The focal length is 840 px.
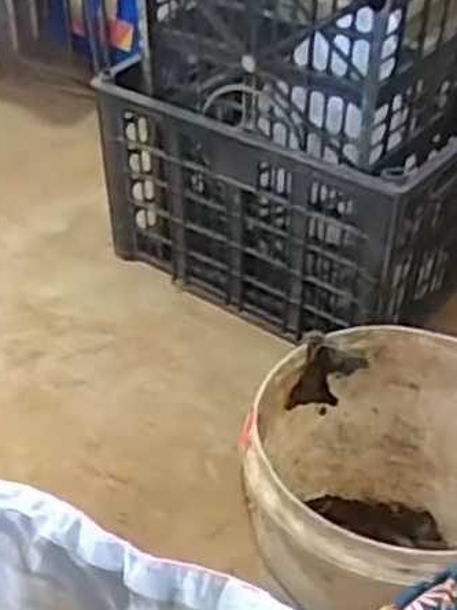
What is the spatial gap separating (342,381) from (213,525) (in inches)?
9.19

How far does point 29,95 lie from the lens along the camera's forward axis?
1783 mm

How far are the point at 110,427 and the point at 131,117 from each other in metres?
0.42

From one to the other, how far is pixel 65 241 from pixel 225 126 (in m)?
0.44

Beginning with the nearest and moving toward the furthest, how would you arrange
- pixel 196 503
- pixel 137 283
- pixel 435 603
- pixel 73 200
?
1. pixel 435 603
2. pixel 196 503
3. pixel 137 283
4. pixel 73 200

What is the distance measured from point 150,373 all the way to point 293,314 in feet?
0.69

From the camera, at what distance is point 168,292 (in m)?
1.28

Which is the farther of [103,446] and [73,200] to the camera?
[73,200]

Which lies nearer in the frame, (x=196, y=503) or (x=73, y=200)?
(x=196, y=503)

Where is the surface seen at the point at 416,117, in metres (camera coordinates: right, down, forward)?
(0.224, -0.223, 1.058)

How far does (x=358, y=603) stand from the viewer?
0.69m

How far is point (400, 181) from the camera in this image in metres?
0.94

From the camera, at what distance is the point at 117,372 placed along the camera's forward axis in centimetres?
113.4

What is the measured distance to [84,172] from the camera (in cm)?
149.7

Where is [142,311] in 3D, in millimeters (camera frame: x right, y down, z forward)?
(-128, 11, 1238)

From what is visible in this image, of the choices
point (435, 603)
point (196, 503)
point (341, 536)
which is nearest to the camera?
point (435, 603)

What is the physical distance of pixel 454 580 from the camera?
36.6 centimetres

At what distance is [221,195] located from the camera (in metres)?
1.13

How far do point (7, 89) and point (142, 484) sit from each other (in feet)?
3.74

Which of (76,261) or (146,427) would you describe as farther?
(76,261)

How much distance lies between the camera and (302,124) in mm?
1025

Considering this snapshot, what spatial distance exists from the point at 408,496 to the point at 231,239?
0.43 meters

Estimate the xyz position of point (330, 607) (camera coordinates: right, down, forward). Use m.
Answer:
(0.089, 0.263, 0.713)
